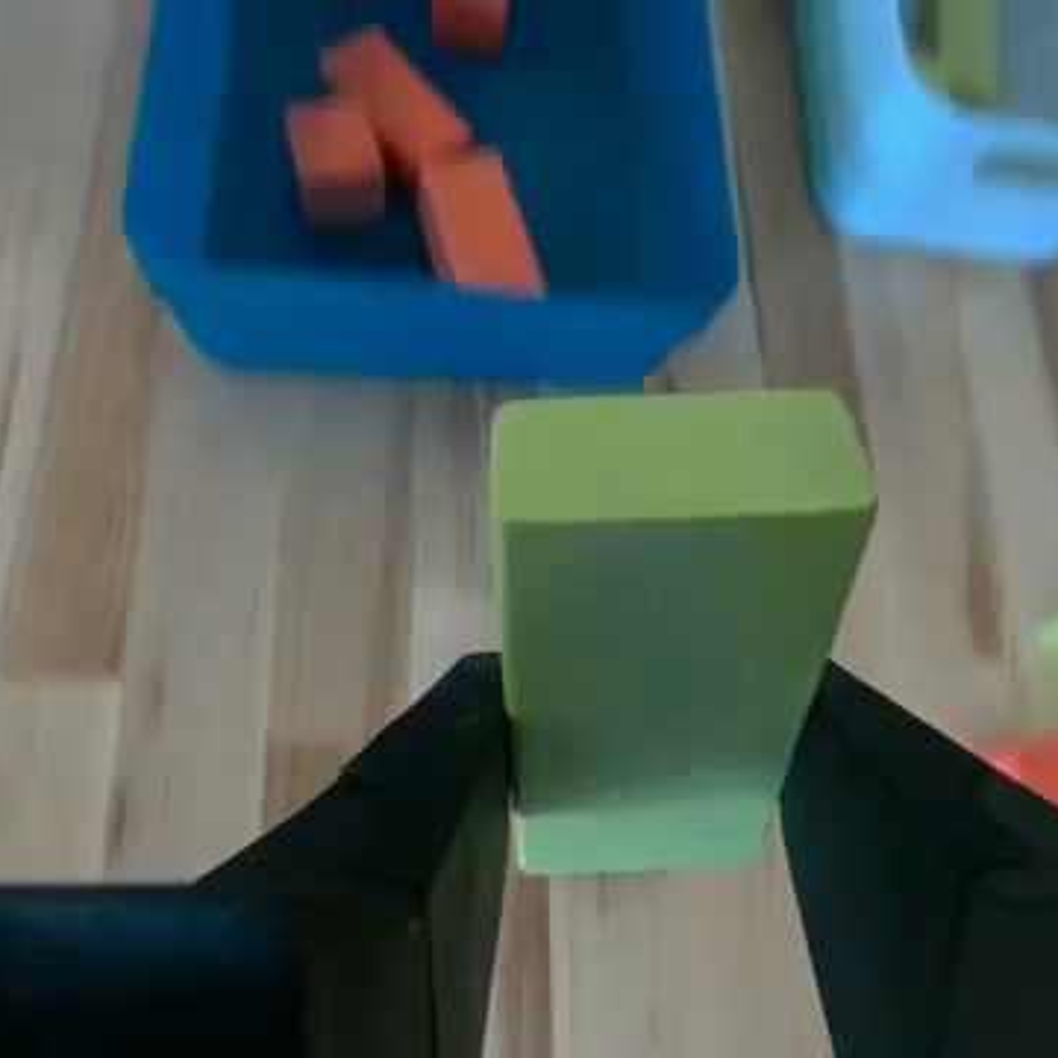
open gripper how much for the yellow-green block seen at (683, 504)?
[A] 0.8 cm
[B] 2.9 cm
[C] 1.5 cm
B
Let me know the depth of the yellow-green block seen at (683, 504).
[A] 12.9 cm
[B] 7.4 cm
B
